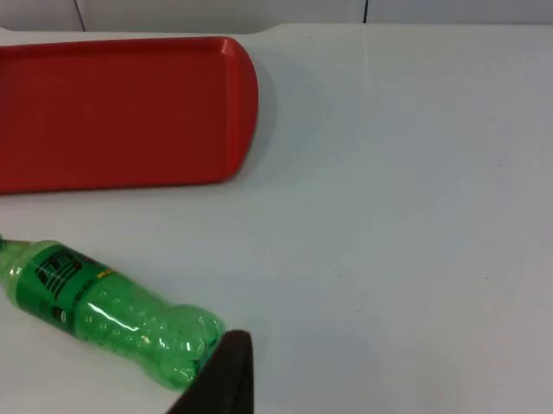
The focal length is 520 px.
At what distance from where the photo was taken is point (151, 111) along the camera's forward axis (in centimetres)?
61.0

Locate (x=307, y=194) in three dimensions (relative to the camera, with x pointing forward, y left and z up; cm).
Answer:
(52.5, -3.2, 2.8)

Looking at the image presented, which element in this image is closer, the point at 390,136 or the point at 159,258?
the point at 159,258

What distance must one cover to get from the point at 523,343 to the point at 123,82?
51.8cm

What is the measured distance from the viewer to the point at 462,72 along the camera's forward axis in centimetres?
64.8

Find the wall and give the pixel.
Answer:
(216, 11)

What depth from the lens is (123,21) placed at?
0.748 meters

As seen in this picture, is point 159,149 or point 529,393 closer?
point 529,393

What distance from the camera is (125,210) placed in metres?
0.517

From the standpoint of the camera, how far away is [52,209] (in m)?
0.521

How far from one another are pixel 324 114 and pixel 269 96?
0.073 m

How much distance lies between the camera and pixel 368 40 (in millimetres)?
698

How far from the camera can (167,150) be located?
1.864 feet

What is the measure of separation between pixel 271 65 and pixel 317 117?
0.118 m

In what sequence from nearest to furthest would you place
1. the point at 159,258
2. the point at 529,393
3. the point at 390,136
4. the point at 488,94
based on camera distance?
the point at 529,393 < the point at 159,258 < the point at 390,136 < the point at 488,94

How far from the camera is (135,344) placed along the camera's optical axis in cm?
37.7

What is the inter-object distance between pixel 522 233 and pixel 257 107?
300mm

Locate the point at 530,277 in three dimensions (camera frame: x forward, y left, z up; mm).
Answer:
(457, -219, -48)
